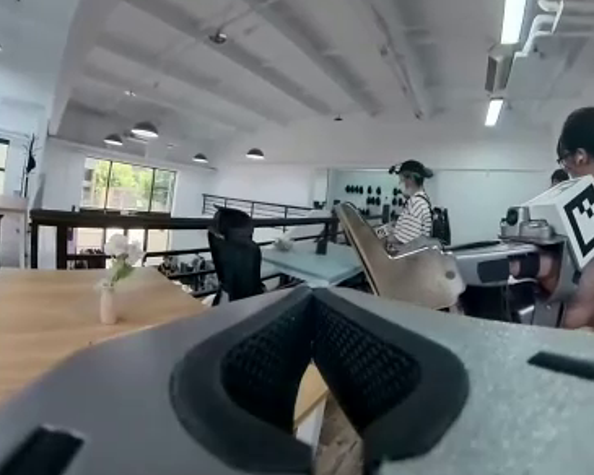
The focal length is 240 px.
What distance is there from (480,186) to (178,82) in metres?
6.778

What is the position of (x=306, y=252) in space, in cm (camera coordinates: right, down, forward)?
(8.5, 13.8, 220.8)

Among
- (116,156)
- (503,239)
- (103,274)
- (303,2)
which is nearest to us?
(503,239)

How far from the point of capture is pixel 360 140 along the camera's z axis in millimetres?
5388

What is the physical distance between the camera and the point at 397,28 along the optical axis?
211.7cm

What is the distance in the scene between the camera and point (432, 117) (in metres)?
4.624

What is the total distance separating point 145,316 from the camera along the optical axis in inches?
32.83

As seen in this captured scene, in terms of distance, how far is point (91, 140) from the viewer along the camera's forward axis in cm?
489.6

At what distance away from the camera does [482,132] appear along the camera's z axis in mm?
4179

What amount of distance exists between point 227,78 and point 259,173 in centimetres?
264.1

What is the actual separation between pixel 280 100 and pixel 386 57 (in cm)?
294.6

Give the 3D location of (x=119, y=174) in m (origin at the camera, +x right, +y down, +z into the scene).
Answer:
(-4.813, -1.442, 5.692)

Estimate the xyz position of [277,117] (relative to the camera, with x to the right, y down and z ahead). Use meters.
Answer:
(-0.519, -3.009, 5.704)

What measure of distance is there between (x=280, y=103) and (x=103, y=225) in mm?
5172

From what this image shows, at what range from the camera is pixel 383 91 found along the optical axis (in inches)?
164.56

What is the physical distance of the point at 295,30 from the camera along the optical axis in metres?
2.609

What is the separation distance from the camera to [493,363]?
0.051 m

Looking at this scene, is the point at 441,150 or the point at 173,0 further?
the point at 441,150

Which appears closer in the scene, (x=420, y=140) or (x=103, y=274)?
(x=103, y=274)

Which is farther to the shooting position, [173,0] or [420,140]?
[420,140]

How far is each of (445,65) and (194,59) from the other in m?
4.395

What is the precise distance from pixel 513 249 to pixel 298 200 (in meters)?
5.993

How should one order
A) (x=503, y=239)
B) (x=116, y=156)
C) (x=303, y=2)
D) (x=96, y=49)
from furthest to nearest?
(x=116, y=156) → (x=96, y=49) → (x=303, y=2) → (x=503, y=239)
